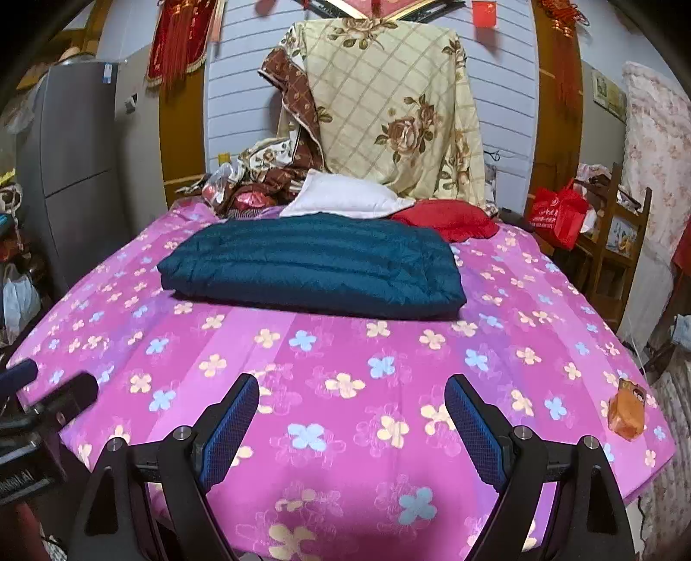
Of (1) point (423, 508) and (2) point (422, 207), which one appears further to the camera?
(2) point (422, 207)

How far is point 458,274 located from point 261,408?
0.350 metres

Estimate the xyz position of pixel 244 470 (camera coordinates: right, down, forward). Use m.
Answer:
(-0.101, 0.159, 0.209)

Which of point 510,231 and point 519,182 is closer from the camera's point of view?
point 510,231

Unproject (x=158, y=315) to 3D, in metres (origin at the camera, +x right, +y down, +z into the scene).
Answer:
(-0.345, 0.017, 0.395)

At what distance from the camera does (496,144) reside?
39.14 inches

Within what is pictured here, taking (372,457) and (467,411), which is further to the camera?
(372,457)

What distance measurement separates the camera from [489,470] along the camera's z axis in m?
0.063

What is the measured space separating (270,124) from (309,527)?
144.6cm

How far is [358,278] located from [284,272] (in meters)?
0.113

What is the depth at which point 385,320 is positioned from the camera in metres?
0.413

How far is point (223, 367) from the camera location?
1.041 feet

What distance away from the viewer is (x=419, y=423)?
0.861ft

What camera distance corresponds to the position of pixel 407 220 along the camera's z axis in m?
0.742

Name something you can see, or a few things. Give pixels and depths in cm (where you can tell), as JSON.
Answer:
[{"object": "cream rose-print quilt", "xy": [389, 108], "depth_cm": 87.9}, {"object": "red bag", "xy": [557, 212], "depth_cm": 89.3}, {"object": "white cloth", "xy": [346, 199], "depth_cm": 82.4}, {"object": "orange packet", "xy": [626, 410]}, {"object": "red garment", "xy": [449, 220], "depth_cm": 74.0}]

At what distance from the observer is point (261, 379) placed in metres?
0.307

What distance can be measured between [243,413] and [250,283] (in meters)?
0.334

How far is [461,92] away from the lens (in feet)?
2.456
